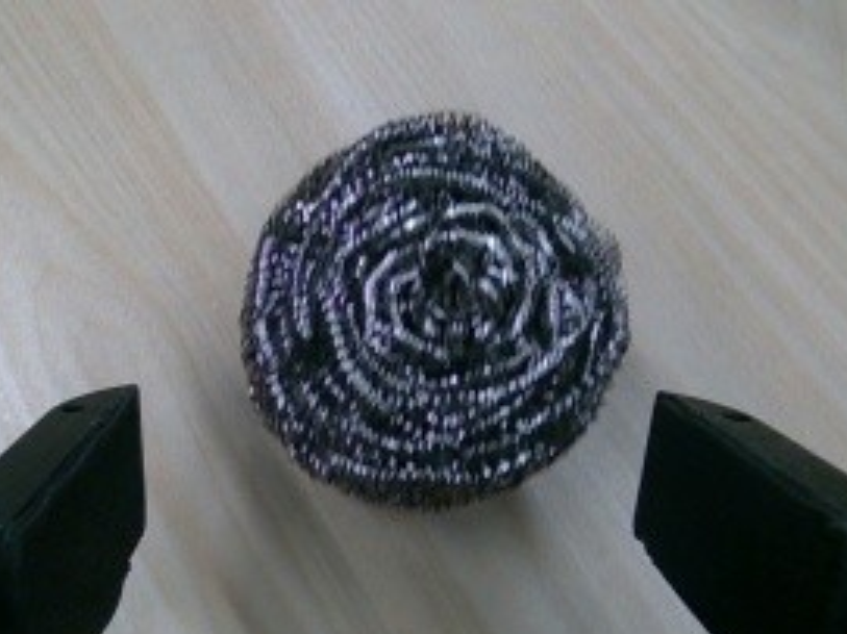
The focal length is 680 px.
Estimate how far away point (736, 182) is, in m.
0.141
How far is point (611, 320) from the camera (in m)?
0.098
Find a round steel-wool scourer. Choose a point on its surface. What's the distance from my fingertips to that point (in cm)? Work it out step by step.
Where the fingertips would meet: at (377, 414), depth ≈ 11.2 cm
Round steel-wool scourer: at (436, 304), depth ≈ 9.4 cm
Ahead = object depth − fingertip depth = 9.4 − 11.2 = -1.8 cm
Right of the fingertips ≈ 0.7 cm
Down from the fingertips ≈ -1.6 cm
Total distance = √(ahead² + right² + down²) = √((-1.8)² + 0.7² + (-1.6)²) = 2.5 cm
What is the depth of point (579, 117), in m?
0.144
